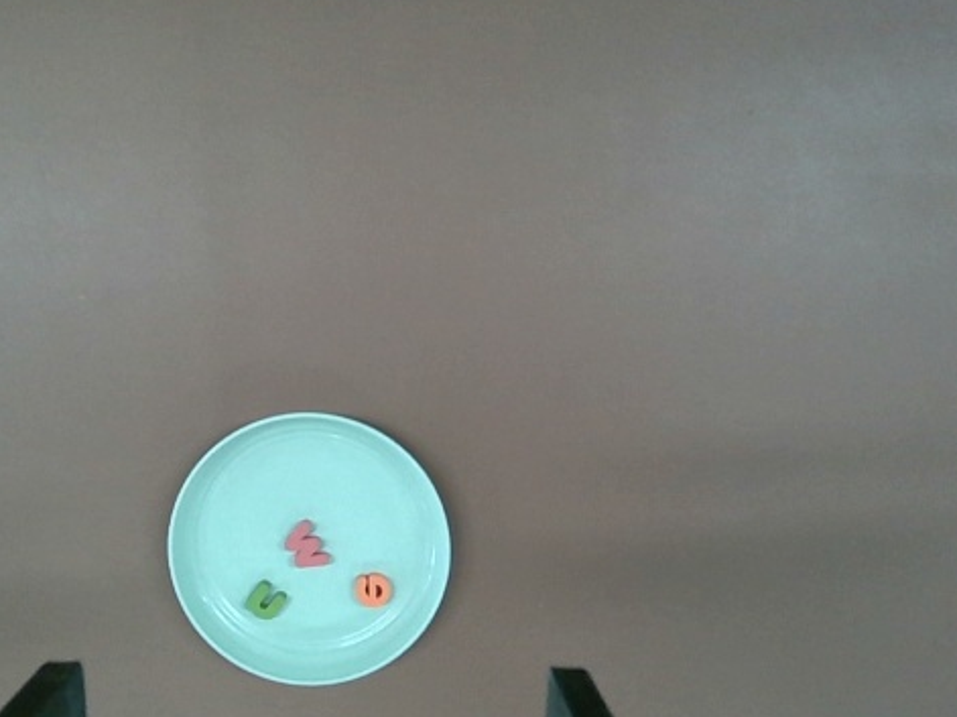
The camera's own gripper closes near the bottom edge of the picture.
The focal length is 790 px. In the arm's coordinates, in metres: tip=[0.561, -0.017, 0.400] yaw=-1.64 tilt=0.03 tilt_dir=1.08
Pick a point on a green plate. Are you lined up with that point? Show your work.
Green plate: at (309, 468)
Spot straight below the gripper: (370, 430)
Offset right in the picture ≈ -0.044 m
Offset up in the picture ≈ -0.030 m
Picture right, in the arm's axes = (cos(yaw), sin(yaw)) = (cos(-1.64), sin(-1.64)) = (-0.069, -0.998)
Picture up, in the arm's axes = (-sin(yaw), cos(yaw)) = (0.998, -0.069)
Move = offset right × picture right + offset up × picture up = -0.044 × (-0.069, -0.998) + (-0.030) × (0.998, -0.069) = (-0.027, 0.046) m
New position = tip + move = (0.561, -0.017) + (-0.027, 0.046) = (0.534, 0.029) m
Length of the move = √((-0.027)² + 0.046²) = 0.053 m
Lined up (within 0.02 m)? 0.053 ≥ 0.02, so no
